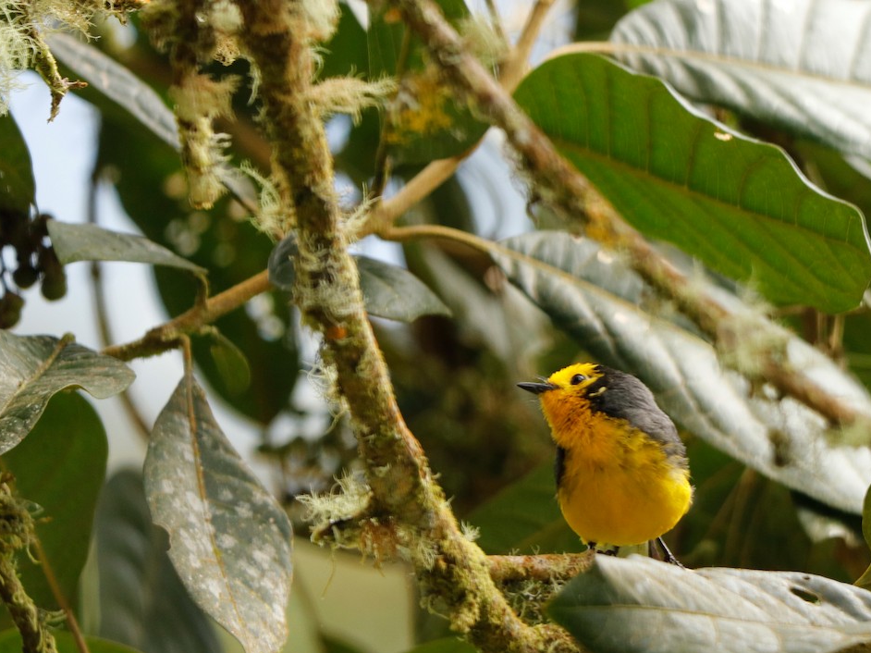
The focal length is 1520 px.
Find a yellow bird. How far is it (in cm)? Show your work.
Position in the image: (614, 456)
Opposite edges: (571, 365), (669, 560)
Span in the image = √((669 − 571)² + (560 − 365)²) = 218 px
Actual span ≈ 7.9 cm
Depth = focal length × actual span ÷ span in the image = 1520 × 7.9 ÷ 218 = 55.1 cm
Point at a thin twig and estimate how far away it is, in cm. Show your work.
Position in the image: (191, 320)
Opposite edges: (109, 355), (269, 279)
Span in the image = √((269 − 109)² + (355 − 279)²) = 177 px
Actual span ≈ 5.9 cm
Depth = focal length × actual span ÷ span in the image = 1520 × 5.9 ÷ 177 = 50.7 cm
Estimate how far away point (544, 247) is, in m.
0.554
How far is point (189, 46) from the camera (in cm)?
39.0
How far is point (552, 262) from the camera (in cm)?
54.8
